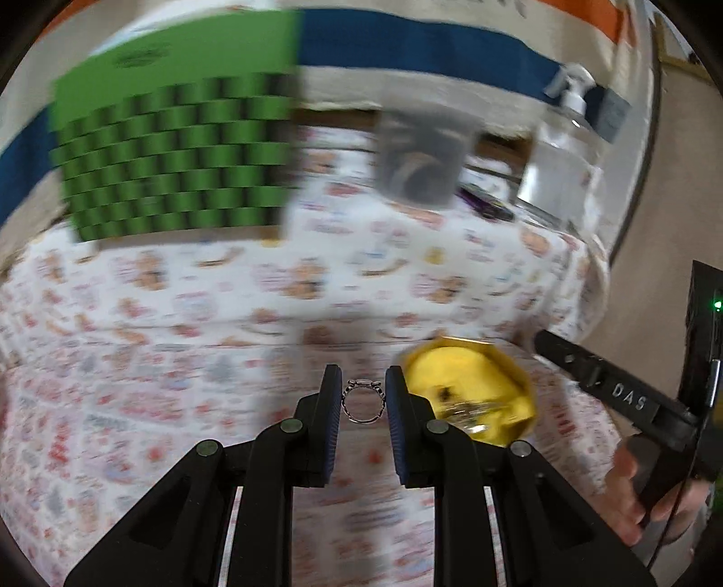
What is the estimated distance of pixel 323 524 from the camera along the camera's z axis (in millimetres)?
143

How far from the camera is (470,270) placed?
235 mm

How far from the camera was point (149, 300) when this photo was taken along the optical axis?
190 mm

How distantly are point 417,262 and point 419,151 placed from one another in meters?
0.092

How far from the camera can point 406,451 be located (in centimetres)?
7.0

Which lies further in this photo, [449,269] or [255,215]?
[449,269]

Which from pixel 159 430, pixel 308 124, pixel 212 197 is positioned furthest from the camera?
pixel 308 124

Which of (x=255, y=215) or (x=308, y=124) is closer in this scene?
(x=255, y=215)

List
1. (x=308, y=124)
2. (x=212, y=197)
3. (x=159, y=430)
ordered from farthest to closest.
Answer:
(x=308, y=124) → (x=159, y=430) → (x=212, y=197)

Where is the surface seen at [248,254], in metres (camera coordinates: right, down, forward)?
(-0.081, -0.034, 0.190)

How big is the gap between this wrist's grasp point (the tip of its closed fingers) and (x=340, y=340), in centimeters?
14.2

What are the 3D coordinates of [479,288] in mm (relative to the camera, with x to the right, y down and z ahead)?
(117, -12, 252)

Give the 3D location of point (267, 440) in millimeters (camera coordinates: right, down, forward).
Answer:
(-26, 39, 68)

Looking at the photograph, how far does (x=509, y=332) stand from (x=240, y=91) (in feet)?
1.192

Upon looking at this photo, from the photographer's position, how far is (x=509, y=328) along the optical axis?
31.2 cm

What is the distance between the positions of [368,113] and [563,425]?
0.403 meters

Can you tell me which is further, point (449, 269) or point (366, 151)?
point (366, 151)

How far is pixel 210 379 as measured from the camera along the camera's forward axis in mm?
214

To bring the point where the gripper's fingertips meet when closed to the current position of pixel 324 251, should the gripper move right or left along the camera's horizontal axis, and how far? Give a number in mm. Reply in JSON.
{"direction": "left", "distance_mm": 26}

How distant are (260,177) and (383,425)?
0.669 ft

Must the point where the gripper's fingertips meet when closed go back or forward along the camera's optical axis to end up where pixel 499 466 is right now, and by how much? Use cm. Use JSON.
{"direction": "back", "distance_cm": 7.0}

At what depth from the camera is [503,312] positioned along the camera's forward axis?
284 mm

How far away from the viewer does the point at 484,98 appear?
0.201m

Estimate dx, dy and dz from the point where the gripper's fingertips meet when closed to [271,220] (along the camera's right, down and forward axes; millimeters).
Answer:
(-53, -84, 27)

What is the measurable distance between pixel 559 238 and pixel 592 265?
82 millimetres

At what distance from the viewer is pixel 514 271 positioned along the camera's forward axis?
24.4 centimetres

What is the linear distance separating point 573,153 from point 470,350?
10.30 inches
